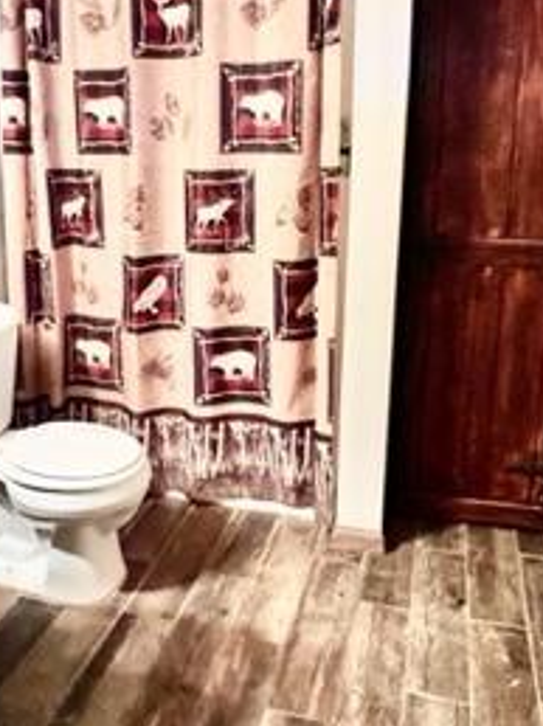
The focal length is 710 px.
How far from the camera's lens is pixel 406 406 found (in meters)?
2.32

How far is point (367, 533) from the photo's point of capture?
2275mm

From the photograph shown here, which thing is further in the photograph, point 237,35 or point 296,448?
point 296,448

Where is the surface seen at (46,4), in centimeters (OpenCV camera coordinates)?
(-70, -112, 204)

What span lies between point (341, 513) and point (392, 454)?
0.86 ft

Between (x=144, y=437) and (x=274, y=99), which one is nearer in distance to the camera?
(x=274, y=99)

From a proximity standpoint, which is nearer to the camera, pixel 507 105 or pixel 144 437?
pixel 507 105

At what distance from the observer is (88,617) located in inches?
77.4

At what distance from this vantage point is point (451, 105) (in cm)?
202

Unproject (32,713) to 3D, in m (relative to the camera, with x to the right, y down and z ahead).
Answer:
(-0.54, 0.76, 1.67)

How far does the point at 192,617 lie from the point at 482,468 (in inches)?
39.7

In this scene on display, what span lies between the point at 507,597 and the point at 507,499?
0.37m

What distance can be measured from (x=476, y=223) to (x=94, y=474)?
130 centimetres

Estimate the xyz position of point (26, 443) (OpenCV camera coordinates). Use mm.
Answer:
(-684, 207, 1981)

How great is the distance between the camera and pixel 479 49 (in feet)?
6.45

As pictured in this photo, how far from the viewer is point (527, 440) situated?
2.30m

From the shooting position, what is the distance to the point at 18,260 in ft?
7.54

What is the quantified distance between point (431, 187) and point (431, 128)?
0.56 feet

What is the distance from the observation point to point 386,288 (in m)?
2.04

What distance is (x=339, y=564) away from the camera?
86.8 inches

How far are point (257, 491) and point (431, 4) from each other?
1.59 m
